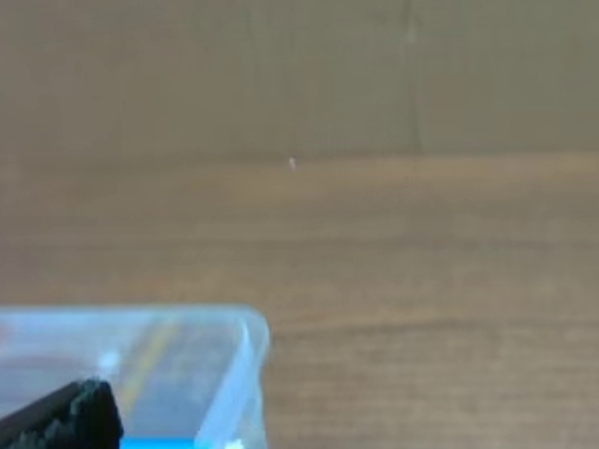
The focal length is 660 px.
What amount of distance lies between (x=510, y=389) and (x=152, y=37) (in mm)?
485

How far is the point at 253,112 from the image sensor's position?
66.8 cm

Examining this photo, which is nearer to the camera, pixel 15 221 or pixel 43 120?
pixel 15 221

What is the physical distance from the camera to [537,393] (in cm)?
33.9

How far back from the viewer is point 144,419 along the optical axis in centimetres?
33.6

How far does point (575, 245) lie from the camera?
1.473 ft

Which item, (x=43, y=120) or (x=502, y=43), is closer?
(x=502, y=43)

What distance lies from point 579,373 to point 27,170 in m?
0.634

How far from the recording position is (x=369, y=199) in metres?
0.572

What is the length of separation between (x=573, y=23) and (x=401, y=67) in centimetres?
16.0

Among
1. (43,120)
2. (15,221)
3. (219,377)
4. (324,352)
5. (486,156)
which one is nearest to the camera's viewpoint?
(219,377)

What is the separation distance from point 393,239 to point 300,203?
0.112 m

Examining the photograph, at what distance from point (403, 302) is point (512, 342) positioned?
0.081 m

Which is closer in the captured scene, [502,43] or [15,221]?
[502,43]

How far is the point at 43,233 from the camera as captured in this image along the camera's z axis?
2.046 feet

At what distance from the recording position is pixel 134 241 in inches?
22.85

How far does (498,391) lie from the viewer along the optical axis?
347 millimetres

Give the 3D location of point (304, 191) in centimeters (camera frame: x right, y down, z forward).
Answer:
(0.7, -3.1, 61.2)

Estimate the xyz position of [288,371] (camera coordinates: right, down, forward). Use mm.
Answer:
(-4, 85, 399)

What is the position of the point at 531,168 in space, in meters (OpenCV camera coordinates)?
(0.210, -0.050, 0.568)

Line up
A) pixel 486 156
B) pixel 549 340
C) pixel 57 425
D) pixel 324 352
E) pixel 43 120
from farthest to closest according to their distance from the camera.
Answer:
1. pixel 43 120
2. pixel 486 156
3. pixel 324 352
4. pixel 549 340
5. pixel 57 425

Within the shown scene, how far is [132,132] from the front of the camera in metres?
0.721

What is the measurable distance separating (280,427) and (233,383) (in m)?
0.129
